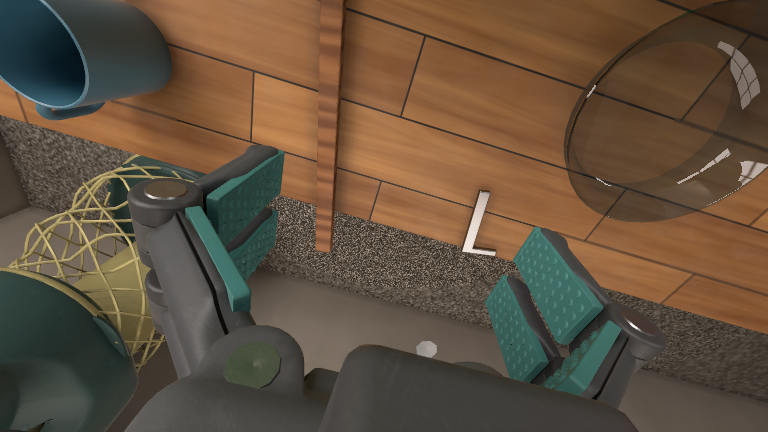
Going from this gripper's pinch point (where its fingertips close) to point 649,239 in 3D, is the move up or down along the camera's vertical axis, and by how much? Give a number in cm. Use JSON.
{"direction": "down", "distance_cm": 2.5}

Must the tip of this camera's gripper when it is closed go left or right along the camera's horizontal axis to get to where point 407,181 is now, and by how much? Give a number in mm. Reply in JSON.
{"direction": "right", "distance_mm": 27}

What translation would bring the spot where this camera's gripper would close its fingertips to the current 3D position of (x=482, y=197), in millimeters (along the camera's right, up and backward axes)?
(130, 35, -259)

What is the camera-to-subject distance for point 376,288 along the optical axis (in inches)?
58.54

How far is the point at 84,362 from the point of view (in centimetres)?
64.7

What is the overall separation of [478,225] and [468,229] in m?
0.015

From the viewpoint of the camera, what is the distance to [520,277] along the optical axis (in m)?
1.375

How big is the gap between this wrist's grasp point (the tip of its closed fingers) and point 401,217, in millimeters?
295

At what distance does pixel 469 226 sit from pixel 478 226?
0.042ft

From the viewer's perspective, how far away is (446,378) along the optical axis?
0.089ft

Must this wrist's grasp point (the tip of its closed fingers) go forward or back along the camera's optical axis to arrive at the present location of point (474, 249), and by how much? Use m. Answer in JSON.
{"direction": "forward", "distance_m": 0.303}

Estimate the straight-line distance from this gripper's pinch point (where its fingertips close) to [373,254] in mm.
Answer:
1255

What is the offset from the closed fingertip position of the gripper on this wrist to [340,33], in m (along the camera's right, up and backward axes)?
(-0.052, 0.203, -0.167)

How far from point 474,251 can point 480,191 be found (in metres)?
0.101

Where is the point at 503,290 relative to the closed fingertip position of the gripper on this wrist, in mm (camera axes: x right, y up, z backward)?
(51, -27, -2)

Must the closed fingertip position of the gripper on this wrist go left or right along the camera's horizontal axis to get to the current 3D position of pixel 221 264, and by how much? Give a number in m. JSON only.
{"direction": "left", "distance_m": 0.041}

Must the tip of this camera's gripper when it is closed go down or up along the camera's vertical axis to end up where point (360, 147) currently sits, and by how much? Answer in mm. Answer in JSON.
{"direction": "up", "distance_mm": 100}

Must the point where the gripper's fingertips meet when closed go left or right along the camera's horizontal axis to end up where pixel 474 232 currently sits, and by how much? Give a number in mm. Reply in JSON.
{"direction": "right", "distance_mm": 128}

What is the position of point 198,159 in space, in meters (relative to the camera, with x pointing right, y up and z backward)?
(-0.265, 0.081, -0.409)

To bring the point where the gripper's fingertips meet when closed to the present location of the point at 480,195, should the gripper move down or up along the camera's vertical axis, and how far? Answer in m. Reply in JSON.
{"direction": "up", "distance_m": 0.037}
